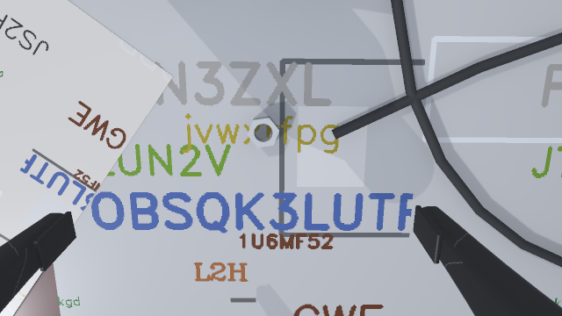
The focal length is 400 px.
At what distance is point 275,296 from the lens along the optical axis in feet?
0.679

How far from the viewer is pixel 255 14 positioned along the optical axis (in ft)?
0.571

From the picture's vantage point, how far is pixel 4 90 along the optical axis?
18.1 cm

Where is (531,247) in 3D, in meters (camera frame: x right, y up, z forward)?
(0.124, -0.044, 0.196)

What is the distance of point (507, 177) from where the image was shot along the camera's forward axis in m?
0.193

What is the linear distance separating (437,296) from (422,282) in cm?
1.2

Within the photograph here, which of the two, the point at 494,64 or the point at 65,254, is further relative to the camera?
the point at 65,254

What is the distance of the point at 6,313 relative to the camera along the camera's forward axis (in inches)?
8.20

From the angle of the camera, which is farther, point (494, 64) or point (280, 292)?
point (280, 292)

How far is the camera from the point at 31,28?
0.175 metres

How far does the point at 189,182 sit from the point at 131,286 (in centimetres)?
6.5

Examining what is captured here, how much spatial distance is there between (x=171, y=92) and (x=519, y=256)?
0.627 feet

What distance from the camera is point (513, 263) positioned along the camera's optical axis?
204 mm

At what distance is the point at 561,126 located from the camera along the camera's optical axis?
0.187 metres

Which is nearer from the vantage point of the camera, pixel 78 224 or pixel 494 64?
pixel 494 64

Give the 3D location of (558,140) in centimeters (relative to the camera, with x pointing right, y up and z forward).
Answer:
(13.2, 0.8, 18.8)

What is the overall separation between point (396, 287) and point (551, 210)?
0.280 feet
